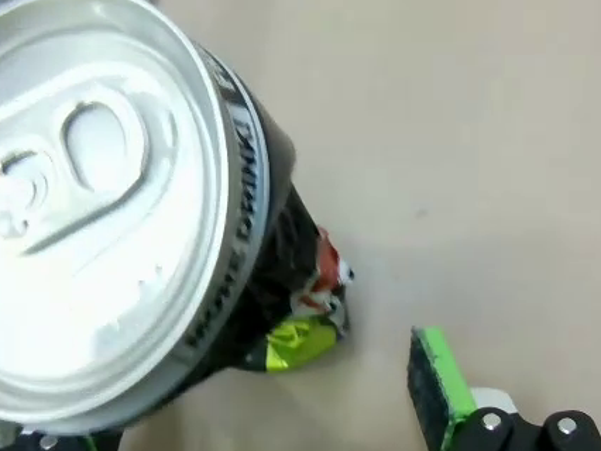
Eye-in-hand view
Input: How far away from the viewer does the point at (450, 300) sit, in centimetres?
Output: I'd estimate 16.4cm.
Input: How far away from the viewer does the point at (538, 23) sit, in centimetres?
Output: I'd estimate 18.4cm.
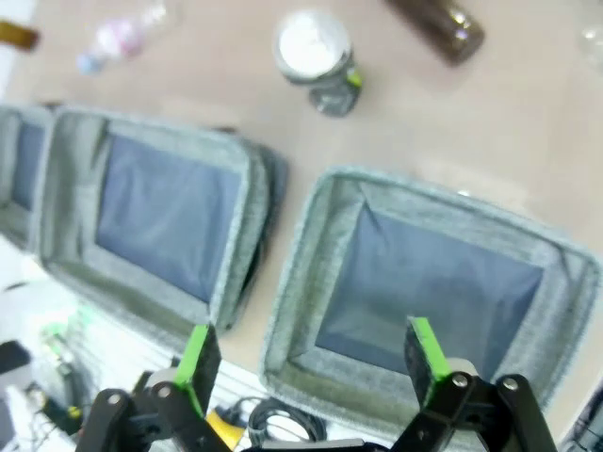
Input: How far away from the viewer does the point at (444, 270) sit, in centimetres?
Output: I'd estimate 32.3cm.
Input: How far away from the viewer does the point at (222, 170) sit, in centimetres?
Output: I'd estimate 38.0cm.
